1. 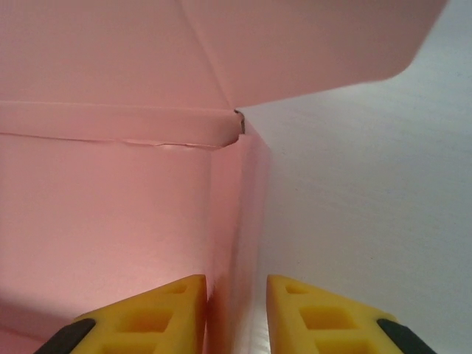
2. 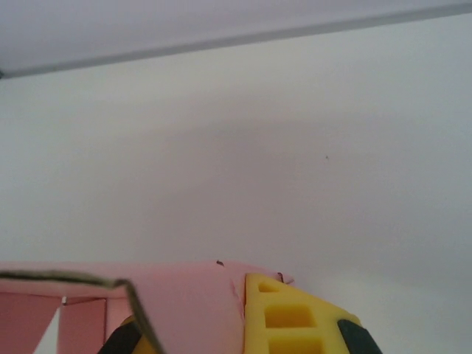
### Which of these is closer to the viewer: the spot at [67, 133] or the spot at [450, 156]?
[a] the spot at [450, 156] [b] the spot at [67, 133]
[a] the spot at [450, 156]

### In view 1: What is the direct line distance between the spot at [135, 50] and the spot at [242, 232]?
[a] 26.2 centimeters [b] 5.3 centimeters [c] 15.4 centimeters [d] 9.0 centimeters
[d] 9.0 centimeters

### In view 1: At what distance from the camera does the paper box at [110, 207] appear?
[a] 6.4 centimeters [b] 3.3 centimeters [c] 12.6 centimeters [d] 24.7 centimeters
[c] 12.6 centimeters

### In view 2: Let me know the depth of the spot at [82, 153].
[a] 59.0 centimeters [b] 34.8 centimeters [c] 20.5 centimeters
[b] 34.8 centimeters

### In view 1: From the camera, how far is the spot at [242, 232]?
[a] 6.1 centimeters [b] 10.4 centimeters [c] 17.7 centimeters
[b] 10.4 centimeters

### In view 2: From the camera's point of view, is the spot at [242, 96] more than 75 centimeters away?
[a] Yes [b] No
[b] No

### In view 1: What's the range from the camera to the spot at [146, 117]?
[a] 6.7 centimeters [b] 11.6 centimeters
[b] 11.6 centimeters

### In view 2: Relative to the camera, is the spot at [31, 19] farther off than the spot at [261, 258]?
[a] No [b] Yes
[b] Yes

